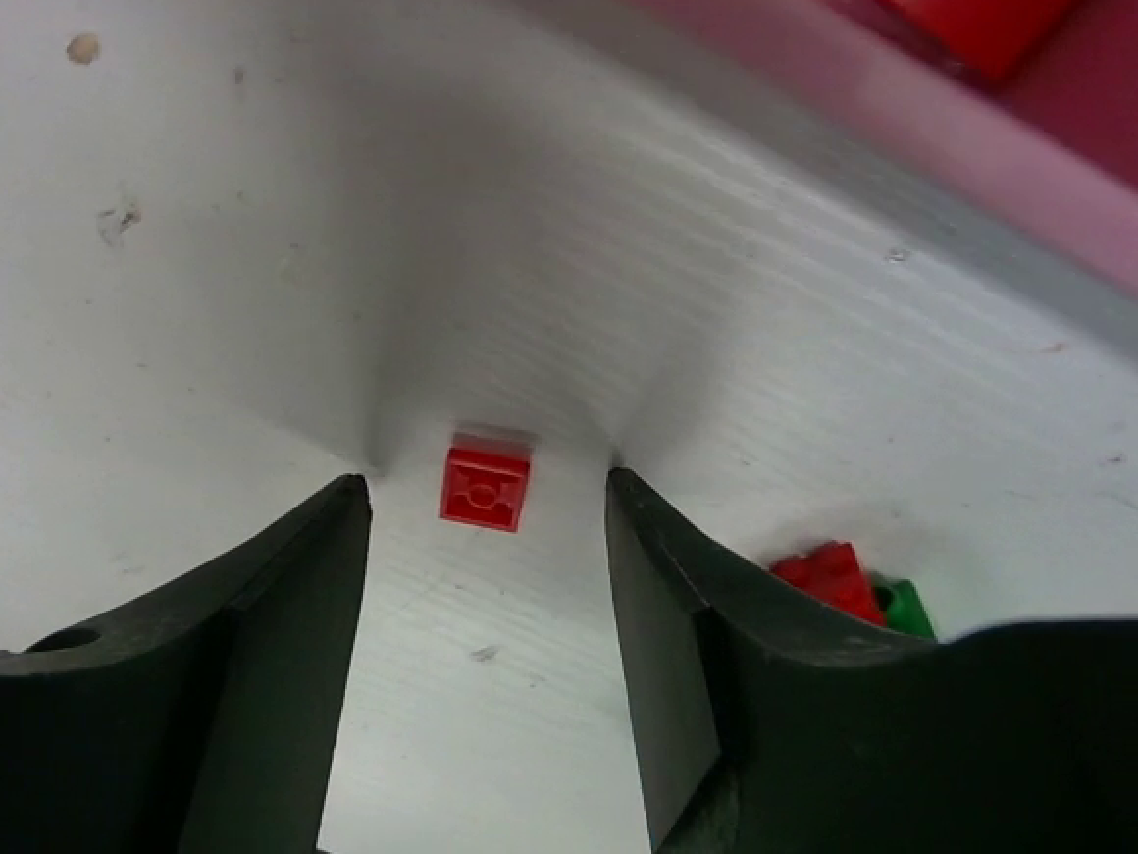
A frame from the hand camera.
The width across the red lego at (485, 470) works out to 0.6 inches.
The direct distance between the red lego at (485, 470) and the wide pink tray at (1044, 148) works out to 4.1 inches.
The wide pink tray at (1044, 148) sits 4.3 inches from the camera.
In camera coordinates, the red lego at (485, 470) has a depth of 5.9 inches.
